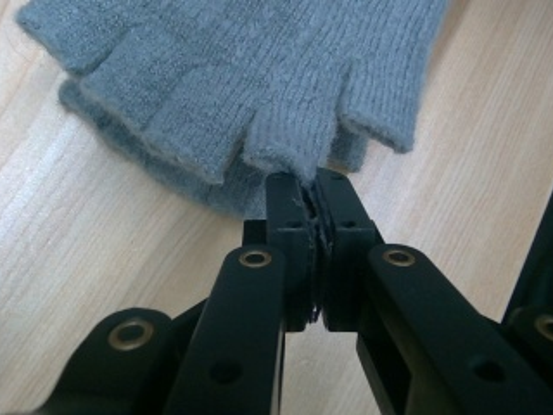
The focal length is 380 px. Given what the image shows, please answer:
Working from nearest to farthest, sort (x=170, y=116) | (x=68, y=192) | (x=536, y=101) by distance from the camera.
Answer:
(x=170, y=116) < (x=68, y=192) < (x=536, y=101)

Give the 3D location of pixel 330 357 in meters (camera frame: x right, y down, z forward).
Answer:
(0.022, 0.060, 0.150)

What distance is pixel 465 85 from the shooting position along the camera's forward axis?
0.180 meters

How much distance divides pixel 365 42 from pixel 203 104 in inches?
2.37

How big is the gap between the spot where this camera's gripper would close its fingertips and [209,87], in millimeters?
52

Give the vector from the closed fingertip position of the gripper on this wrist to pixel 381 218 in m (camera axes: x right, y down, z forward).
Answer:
(0.035, 0.003, 0.051)

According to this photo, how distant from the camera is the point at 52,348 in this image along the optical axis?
0.433ft

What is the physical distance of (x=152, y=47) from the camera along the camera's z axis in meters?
0.124

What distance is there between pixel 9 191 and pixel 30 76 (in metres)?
0.045

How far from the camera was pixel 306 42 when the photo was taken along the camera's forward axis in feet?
0.427

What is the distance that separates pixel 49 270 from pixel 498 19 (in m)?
0.235

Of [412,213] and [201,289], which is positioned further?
[412,213]

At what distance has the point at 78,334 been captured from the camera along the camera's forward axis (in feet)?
0.440

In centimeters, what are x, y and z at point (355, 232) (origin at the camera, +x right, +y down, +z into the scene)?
(1.7, 0.5, 8.2)

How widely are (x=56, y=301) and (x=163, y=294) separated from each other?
0.122 feet

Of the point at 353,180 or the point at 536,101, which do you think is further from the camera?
the point at 536,101

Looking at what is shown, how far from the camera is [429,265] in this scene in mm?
73

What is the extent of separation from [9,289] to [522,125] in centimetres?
23.3

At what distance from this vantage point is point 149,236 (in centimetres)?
14.3

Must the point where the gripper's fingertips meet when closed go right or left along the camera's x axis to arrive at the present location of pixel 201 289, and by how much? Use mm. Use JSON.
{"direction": "left", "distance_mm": 39}

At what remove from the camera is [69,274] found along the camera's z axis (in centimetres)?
13.7

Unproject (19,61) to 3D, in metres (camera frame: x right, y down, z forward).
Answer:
(-0.099, -0.056, 0.144)

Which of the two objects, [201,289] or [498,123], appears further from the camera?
[498,123]

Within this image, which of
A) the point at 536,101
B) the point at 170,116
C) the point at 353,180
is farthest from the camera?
the point at 536,101

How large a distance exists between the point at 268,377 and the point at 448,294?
0.035 m

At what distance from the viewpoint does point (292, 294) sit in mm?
86

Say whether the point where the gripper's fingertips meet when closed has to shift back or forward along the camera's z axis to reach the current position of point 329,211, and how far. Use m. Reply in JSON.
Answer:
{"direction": "back", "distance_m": 0.021}
